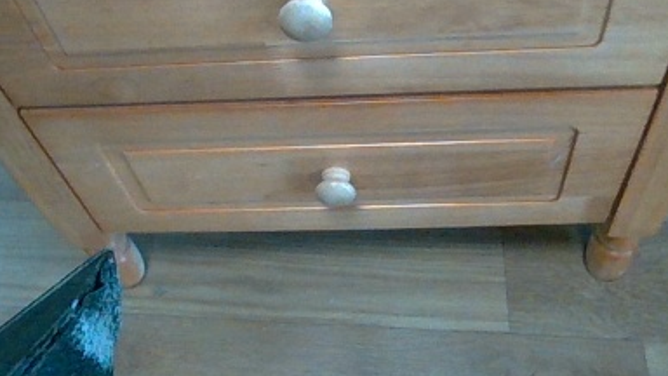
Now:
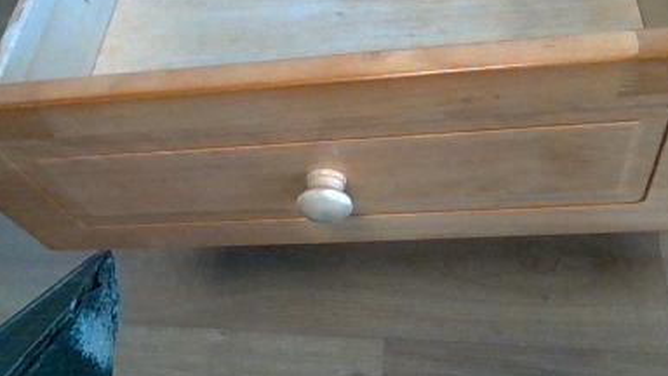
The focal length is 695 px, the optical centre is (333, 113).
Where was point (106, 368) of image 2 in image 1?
on the gripper
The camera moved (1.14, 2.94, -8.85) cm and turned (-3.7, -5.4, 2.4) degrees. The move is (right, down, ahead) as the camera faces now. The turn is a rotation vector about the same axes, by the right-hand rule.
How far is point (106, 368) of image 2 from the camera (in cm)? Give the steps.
In image 1: it moves with the camera, so can't triangulate
Depth ≈ 9.5 cm
